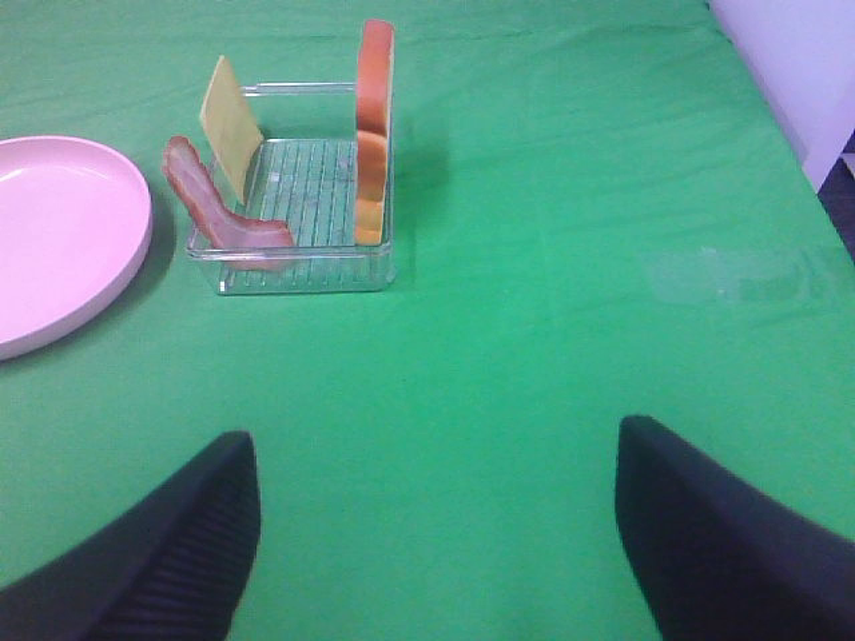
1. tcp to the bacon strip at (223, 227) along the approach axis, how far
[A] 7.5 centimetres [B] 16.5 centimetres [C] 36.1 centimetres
[C]
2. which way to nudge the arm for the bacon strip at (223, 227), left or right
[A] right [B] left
[B]
